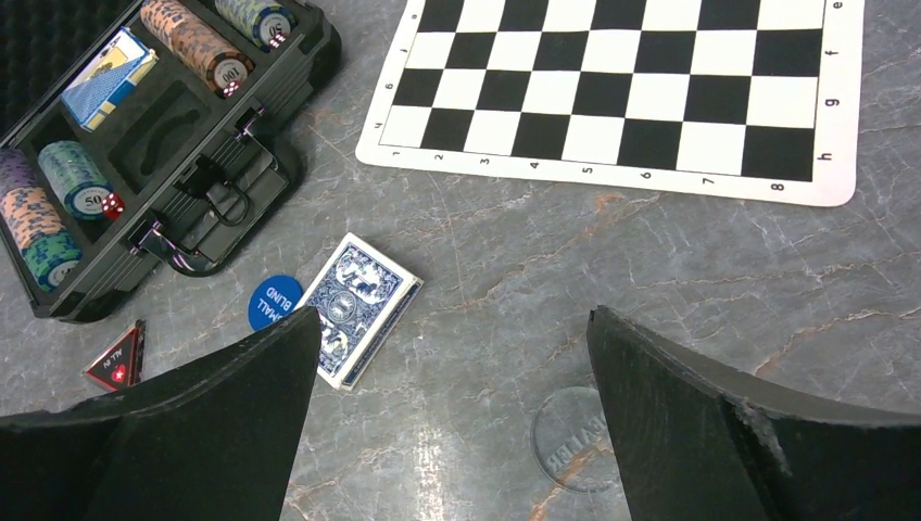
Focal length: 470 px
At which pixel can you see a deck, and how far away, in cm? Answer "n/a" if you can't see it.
column 358, row 309, 31.7 centimeters
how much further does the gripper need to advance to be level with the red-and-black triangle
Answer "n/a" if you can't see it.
9.8 centimeters.
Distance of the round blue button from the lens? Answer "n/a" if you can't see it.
35.9 centimeters.
